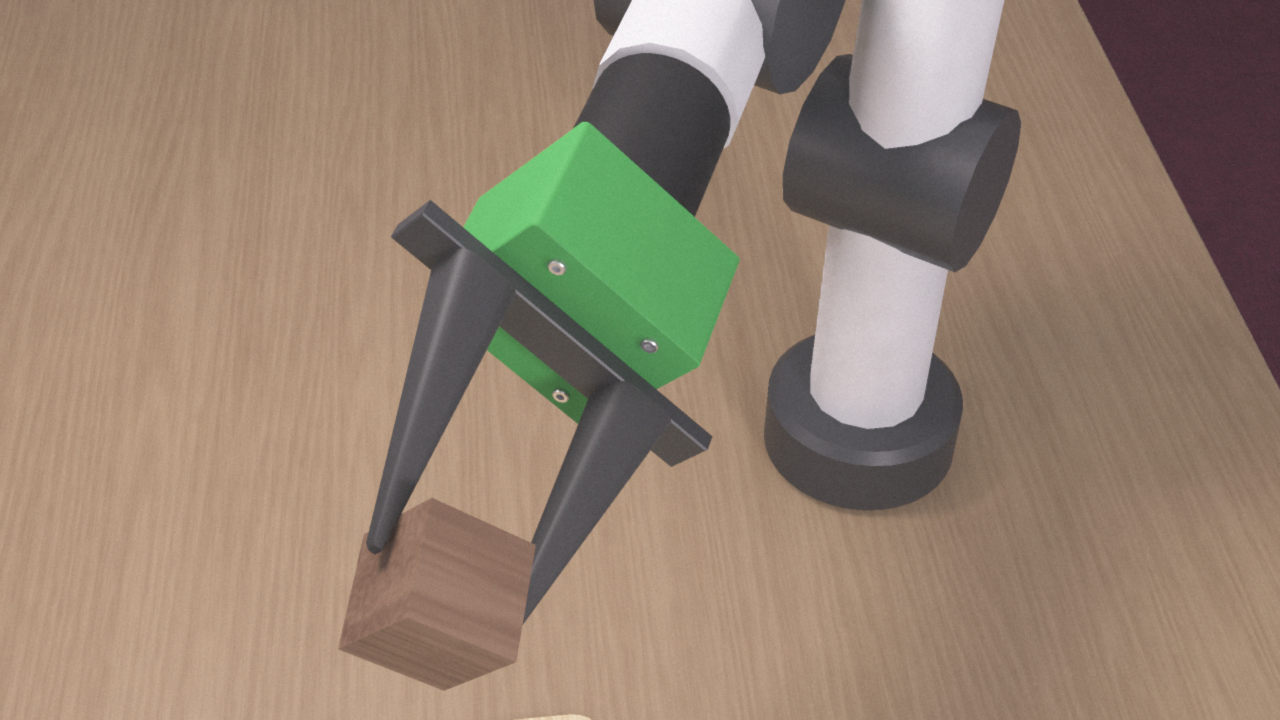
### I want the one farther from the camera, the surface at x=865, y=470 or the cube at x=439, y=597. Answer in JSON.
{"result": "surface at x=865, y=470"}

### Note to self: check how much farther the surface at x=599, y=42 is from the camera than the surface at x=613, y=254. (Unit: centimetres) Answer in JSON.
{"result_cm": 50}

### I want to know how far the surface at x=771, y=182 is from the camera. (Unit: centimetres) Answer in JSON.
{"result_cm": 87}

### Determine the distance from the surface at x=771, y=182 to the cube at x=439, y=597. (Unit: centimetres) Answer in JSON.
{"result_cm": 51}

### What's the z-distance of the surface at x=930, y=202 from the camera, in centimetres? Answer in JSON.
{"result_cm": 60}

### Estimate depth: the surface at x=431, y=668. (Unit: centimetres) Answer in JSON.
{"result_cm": 42}

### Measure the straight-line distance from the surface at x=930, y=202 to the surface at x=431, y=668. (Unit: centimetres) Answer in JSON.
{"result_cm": 27}

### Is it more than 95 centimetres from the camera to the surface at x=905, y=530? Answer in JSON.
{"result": false}

